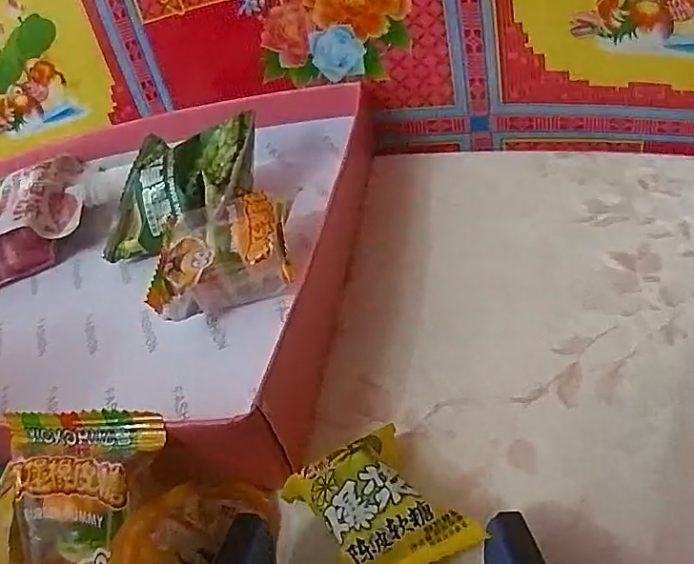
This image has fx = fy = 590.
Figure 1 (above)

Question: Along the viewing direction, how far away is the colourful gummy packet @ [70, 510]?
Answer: 11.6 cm

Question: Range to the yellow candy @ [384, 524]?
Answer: 11.8 cm

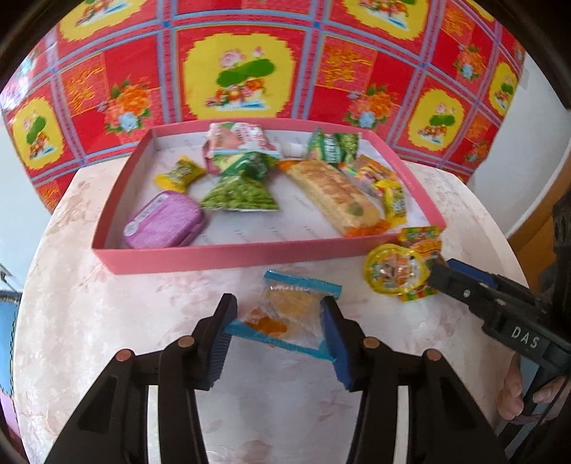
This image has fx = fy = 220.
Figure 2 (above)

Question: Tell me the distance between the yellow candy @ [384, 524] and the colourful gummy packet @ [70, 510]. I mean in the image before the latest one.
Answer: 7.2 cm

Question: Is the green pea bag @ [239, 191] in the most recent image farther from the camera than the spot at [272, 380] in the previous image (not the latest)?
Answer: yes

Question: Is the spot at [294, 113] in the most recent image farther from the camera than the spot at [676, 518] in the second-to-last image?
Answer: yes

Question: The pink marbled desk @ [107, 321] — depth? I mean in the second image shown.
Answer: 10.9 cm

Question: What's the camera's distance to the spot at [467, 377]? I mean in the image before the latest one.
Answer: 15.7 cm

